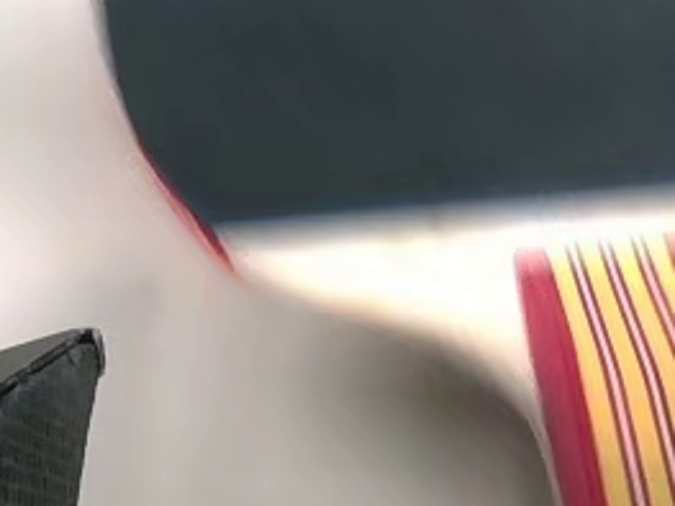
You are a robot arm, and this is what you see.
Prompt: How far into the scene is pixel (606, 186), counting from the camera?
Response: 147 mm from the camera.

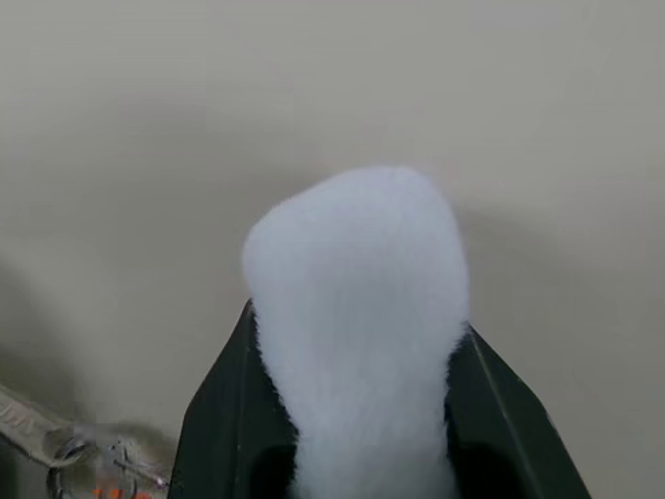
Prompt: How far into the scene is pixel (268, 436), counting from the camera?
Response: 59 mm from the camera.

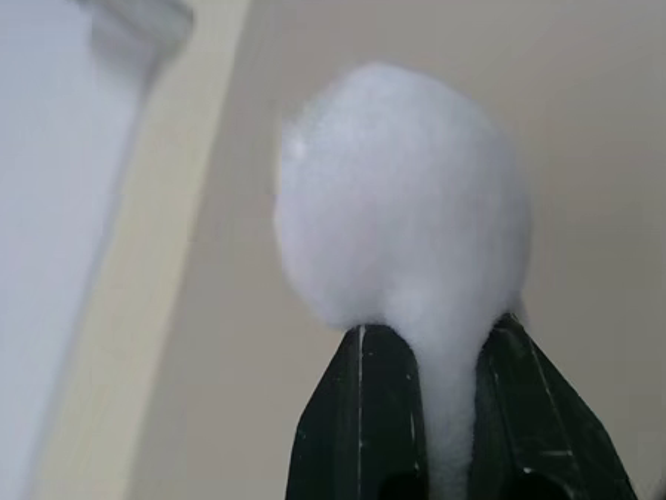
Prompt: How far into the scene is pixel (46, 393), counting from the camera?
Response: 543 mm from the camera.

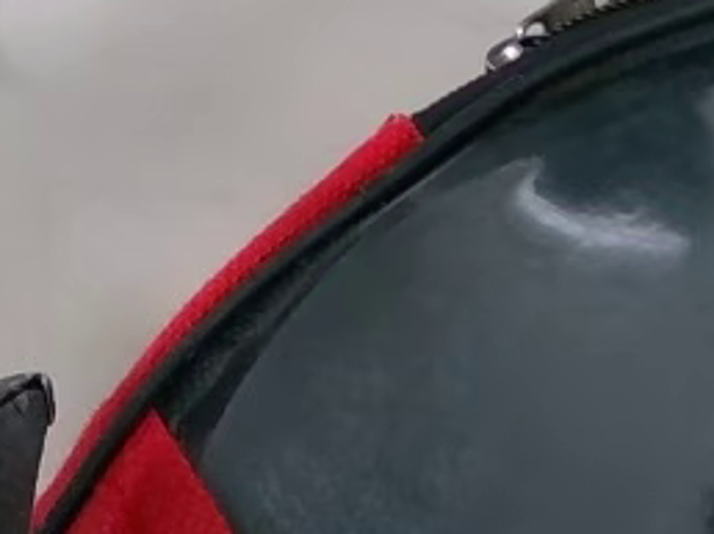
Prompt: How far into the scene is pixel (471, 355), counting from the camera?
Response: 128 mm from the camera.

